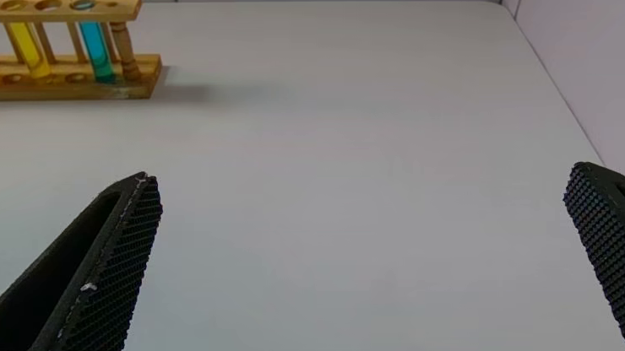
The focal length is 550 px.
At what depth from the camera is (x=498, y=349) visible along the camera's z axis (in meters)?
0.31

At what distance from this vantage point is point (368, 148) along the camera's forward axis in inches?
18.75

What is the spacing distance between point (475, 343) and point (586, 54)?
0.34m

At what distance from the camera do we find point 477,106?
53.9 cm

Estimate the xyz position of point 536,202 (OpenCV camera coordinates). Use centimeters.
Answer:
(17.4, 2.1, 42.2)

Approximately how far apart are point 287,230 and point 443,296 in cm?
11.6

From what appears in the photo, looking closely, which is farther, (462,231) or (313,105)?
(313,105)

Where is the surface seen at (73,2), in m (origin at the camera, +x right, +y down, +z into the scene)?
(-0.213, -0.154, 0.502)

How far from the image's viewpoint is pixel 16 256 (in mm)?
342

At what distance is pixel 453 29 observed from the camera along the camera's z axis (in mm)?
693

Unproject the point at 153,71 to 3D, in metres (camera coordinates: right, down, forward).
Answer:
(-0.158, -0.103, 0.558)

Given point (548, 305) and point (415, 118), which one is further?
point (415, 118)

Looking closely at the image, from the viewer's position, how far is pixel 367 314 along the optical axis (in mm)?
324

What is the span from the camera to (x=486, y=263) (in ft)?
1.20

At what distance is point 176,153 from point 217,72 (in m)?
0.16

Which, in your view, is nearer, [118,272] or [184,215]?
[118,272]

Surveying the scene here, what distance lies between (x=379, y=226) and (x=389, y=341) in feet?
0.34

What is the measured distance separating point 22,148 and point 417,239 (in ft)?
1.08

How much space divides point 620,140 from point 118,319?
462 mm

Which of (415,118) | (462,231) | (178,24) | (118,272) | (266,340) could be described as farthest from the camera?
(178,24)

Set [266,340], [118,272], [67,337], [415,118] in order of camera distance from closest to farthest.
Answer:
[67,337]
[118,272]
[266,340]
[415,118]

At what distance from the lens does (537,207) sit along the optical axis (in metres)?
0.42

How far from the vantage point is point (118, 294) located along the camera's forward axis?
0.316 ft
